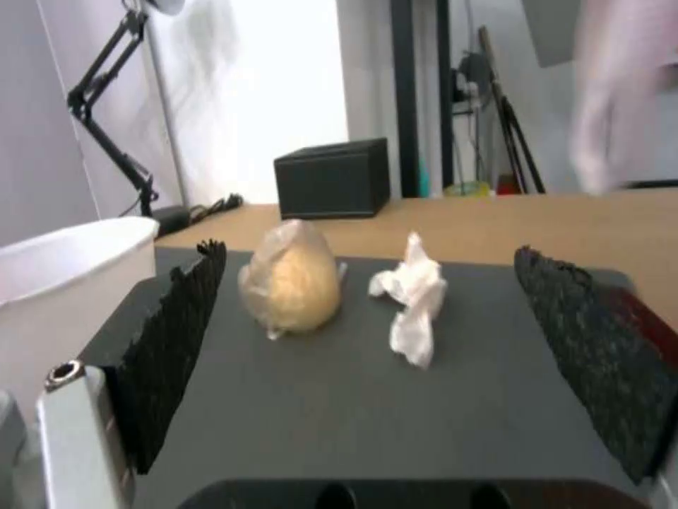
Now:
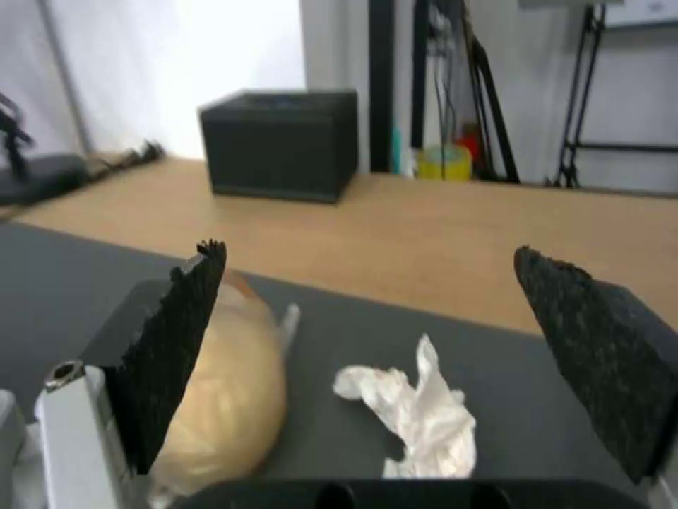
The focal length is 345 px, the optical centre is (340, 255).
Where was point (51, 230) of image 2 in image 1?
[177, 247]
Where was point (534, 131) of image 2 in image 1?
[573, 176]
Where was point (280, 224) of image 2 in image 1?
[333, 229]
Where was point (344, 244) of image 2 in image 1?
[377, 235]
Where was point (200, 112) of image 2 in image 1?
[275, 161]
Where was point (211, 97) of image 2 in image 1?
[281, 154]
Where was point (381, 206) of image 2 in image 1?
[405, 214]
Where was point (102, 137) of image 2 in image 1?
[198, 197]
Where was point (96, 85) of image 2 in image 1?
[194, 157]
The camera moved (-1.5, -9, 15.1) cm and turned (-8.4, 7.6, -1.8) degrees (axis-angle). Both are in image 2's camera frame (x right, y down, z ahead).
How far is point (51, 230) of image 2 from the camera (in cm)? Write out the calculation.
In image 1: (177, 247)
Lens distortion: small
Without the rotation = (177, 247) rotated by (8.4, -7.6, 1.8) degrees = (115, 187)
Parallax in x = 115 - 51 = 64 px
Pixels from centre = 115 - 340 = -225 px
Depth = (focal length * move right - pixels from centre * move ahead) / parallax = (345 * (-1.5) - (-225) * 15.1) / 64 = (-517.5 - (-3397.5)) / 64 = 2880 / 64 = 45.0 cm
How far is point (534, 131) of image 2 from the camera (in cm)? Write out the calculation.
In image 1: (573, 176)
Lens distortion: small, but non-square pixels can throw off triangulation
Depth ≈ 250.3 cm
